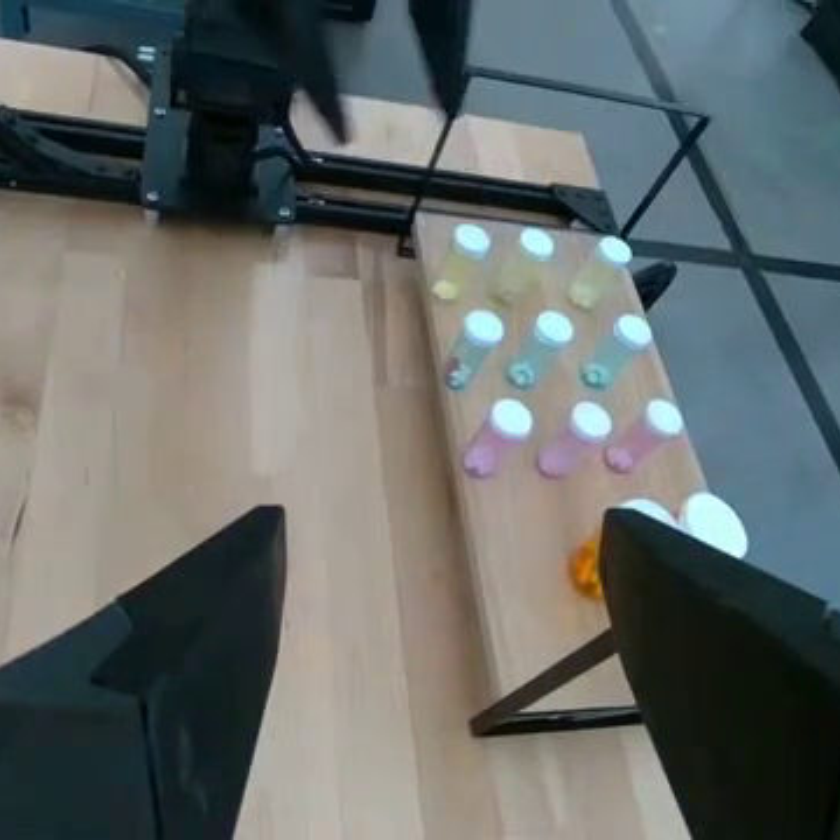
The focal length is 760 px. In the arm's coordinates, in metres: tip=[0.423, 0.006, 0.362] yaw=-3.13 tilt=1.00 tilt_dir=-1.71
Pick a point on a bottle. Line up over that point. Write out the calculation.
Bottle: pixel (502, 432)
Spot straight below the gripper: below the image
Gap right in the image ~ 0.136 m
Gap up in the image ~ 0.217 m
Image right, in the arm's axes = (cos(yaw), sin(yaw)) = (cos(-3.13), sin(-3.13)) = (-1.000, -0.012)
Image up, in the arm's axes = (-sin(yaw), cos(yaw)) = (0.012, -1.000)
Move = gap right * image right + gap up * image up = 0.136 * (-1.000, -0.012) + 0.217 * (0.012, -1.000) = (-0.133, -0.219) m
Target = tip + move = (0.423, 0.006) + (-0.133, -0.219) = (0.290, -0.213) m
Distance to move = sqrt((-0.133)**2 + (-0.219)**2) = 0.256 m
Lined up to begin with (within 0.02 m)? 0.256 >= 0.02, so no
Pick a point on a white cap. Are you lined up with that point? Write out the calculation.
White cap: pixel (591, 428)
Spot straight below the gripper: below the image
Gap right in the image ~ 0.196 m
Gap up in the image ~ 0.228 m
Image right, in the arm's axes = (cos(yaw), sin(yaw)) = (cos(-3.13), sin(-3.13)) = (-1.000, -0.012)
Image up, in the arm's axes = (-sin(yaw), cos(yaw)) = (0.012, -1.000)
Move = gap right * image right + gap up * image up = 0.196 * (-1.000, -0.012) + 0.228 * (0.012, -1.000) = (-0.193, -0.230) m
Target = tip + move = (0.423, 0.006) + (-0.193, -0.230) = (0.230, -0.224) m
Distance to move = sqrt((-0.193)**2 + (-0.230)**2) = 0.300 m
Lined up (within 0.02 m)? 0.300 >= 0.02, so no
